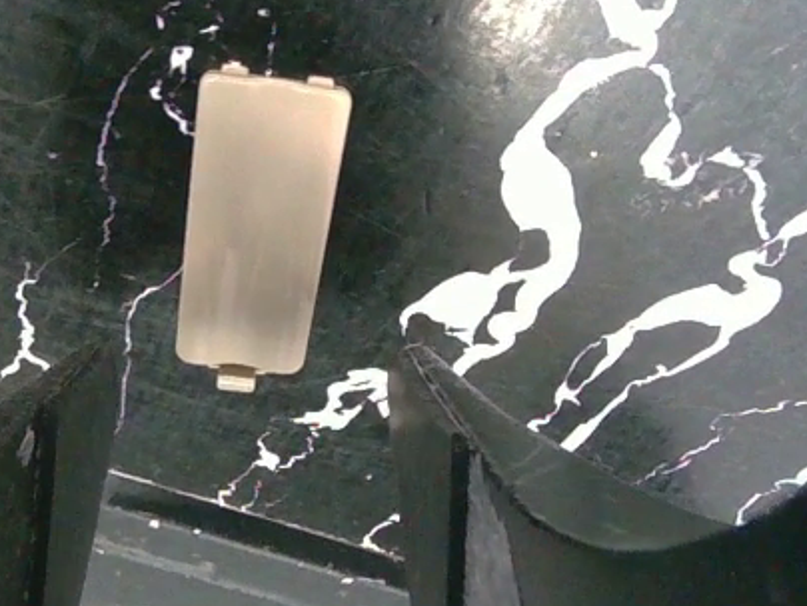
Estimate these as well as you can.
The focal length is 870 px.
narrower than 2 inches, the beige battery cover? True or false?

true

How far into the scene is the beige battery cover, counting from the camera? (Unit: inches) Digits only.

5.3

